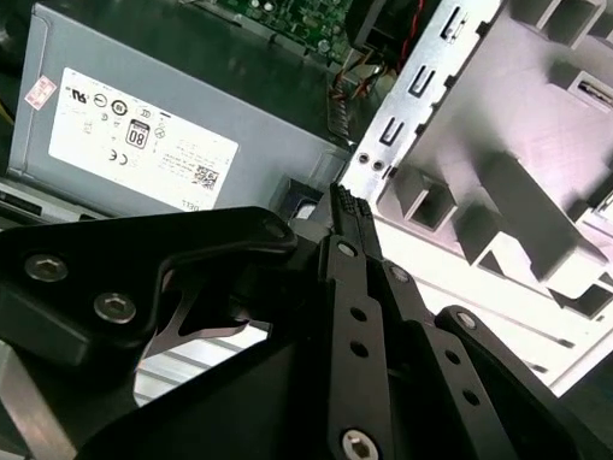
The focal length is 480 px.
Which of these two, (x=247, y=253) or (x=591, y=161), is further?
(x=591, y=161)

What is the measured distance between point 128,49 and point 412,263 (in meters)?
0.307

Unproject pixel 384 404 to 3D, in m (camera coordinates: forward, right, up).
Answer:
(0.074, 0.012, -0.027)

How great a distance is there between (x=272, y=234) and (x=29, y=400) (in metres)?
0.062

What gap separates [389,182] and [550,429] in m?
0.310

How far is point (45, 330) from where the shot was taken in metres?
0.070

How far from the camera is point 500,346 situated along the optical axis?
0.372 feet

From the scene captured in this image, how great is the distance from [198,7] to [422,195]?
20.0 cm

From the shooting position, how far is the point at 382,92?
259 mm

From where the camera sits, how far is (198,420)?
65mm

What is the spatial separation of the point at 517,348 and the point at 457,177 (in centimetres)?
21.0

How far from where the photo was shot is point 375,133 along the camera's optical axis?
192mm

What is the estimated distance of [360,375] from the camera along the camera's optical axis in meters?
0.078

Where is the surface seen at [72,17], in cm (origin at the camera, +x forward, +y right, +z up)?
(19.1, -9.3, 8.5)

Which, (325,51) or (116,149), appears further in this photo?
(325,51)

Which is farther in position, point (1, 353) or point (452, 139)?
point (452, 139)

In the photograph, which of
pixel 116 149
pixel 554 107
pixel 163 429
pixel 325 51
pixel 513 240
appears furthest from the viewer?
pixel 513 240

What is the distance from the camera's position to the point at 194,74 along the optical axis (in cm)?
20.2

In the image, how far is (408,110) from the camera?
0.615 ft

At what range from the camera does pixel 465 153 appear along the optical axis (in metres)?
0.371

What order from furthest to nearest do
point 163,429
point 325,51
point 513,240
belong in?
point 513,240 → point 325,51 → point 163,429

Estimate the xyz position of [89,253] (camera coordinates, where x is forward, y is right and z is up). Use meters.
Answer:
(0.083, -0.038, -0.004)
